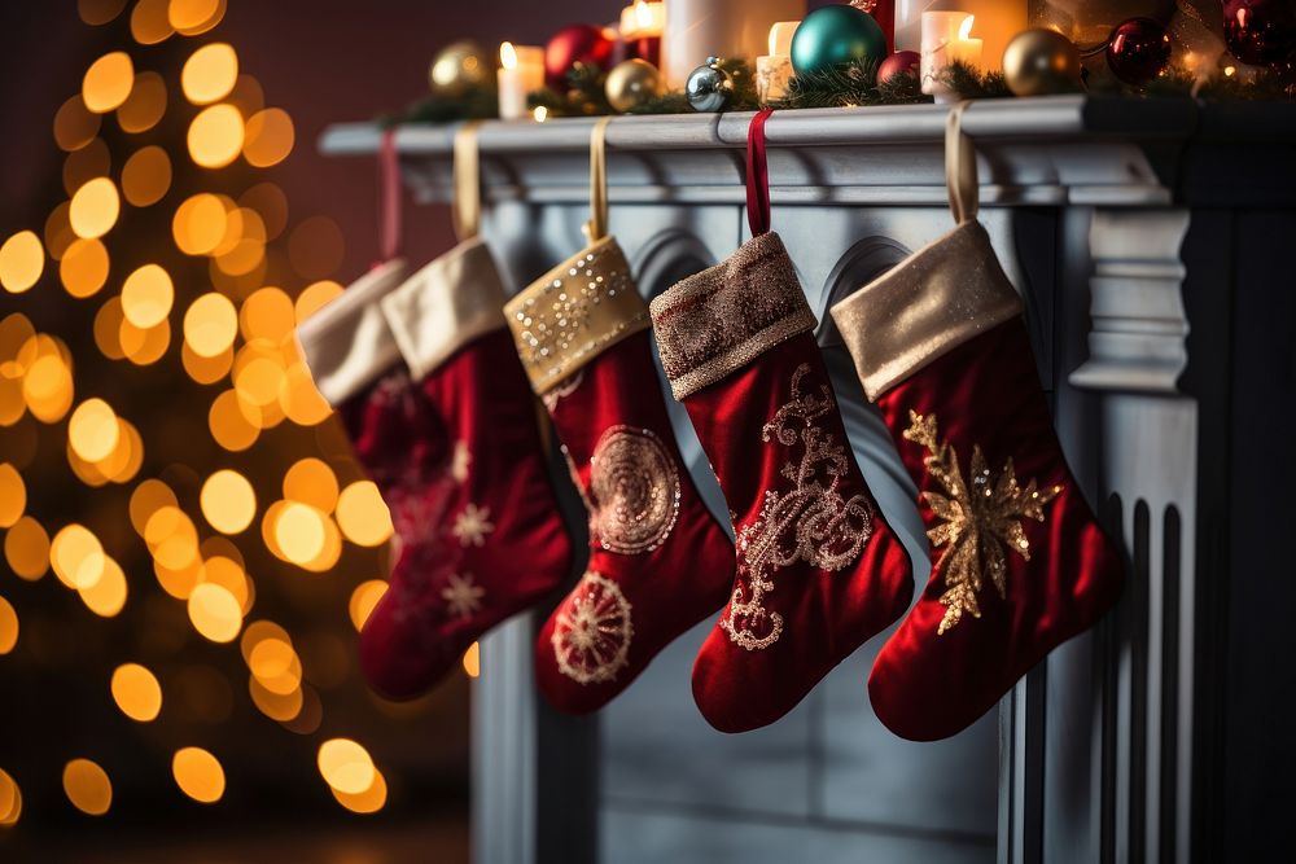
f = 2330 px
Need depth of the gold ball ornament located at [1041, 64] from the camera. In feet, please. Tell me briefly.

6.2 ft, roughly.

Camera distance of the sequined stocking cuff located at [925, 307] in feet? Tell me briefly.

6.5 ft, roughly.

Distance between the gold ball ornament located at [1041, 64] and the white pillar candle located at [946, 49] please
In feet, please. Tell me briefly.

I'd say 0.4 ft.

